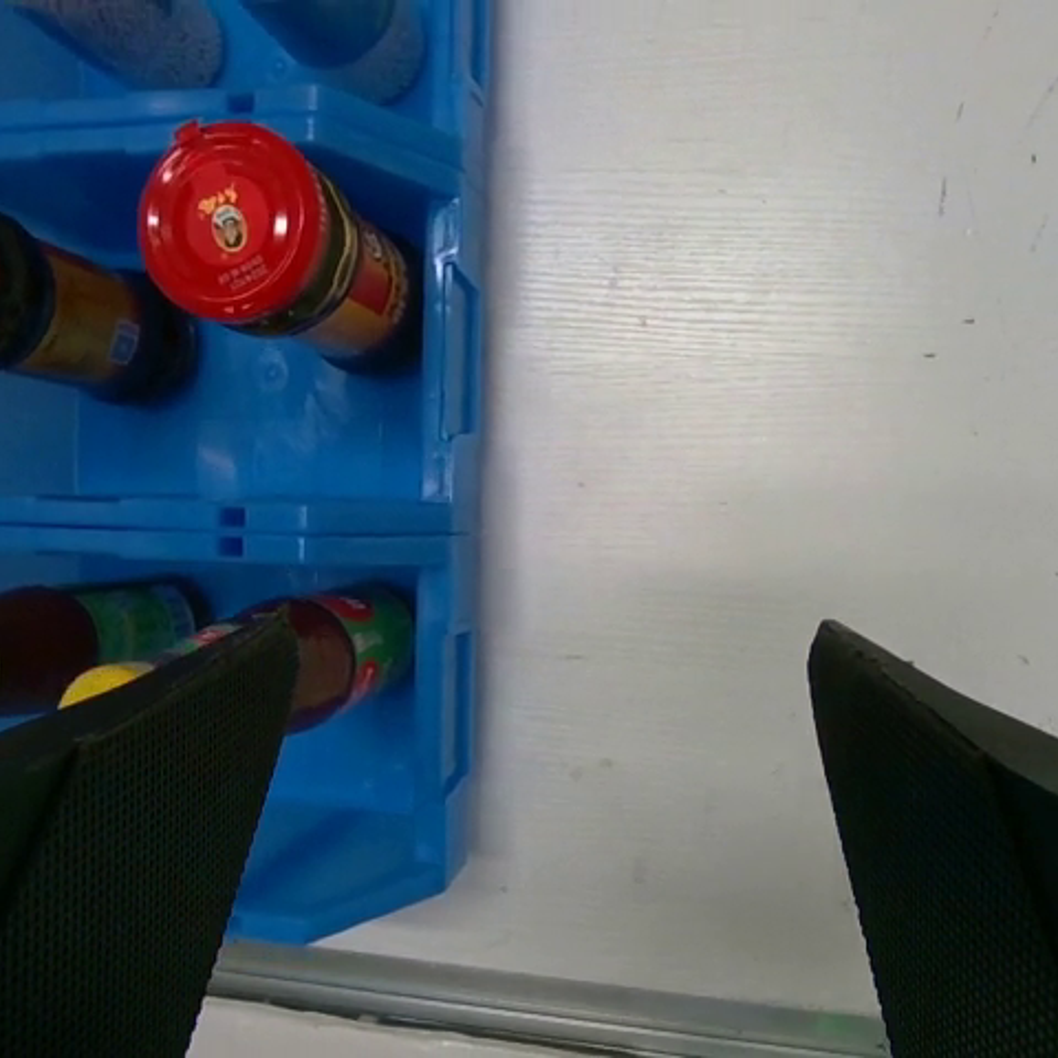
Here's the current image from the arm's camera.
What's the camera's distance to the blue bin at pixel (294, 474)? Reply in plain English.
The blue bin at pixel (294, 474) lies at roughly 430 millimetres from the camera.
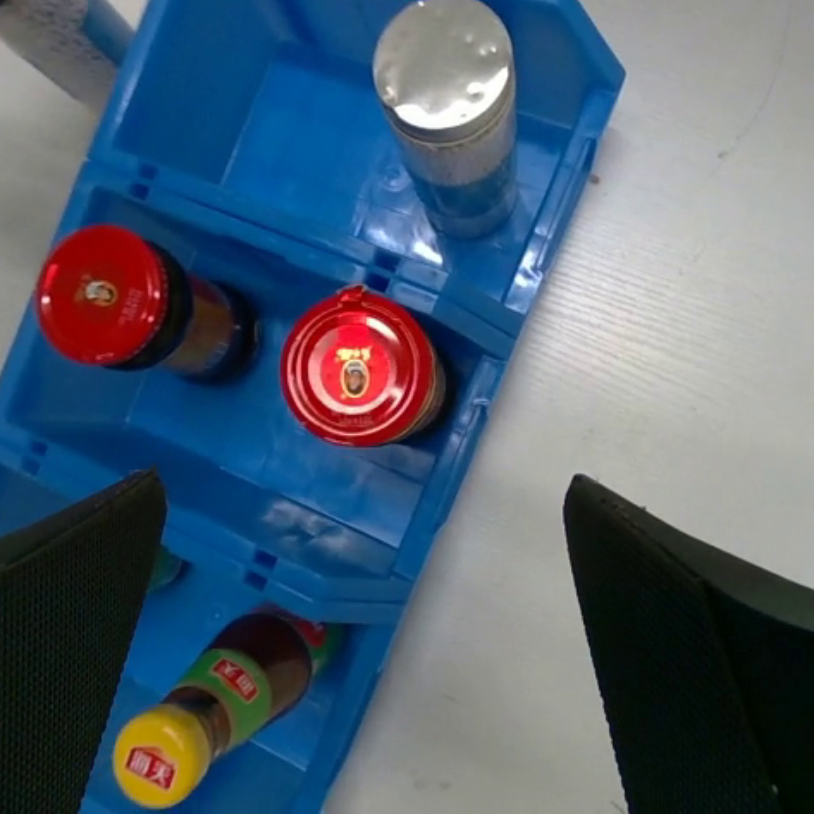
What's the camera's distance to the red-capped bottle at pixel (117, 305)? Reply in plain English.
The red-capped bottle at pixel (117, 305) lies at roughly 310 millimetres from the camera.
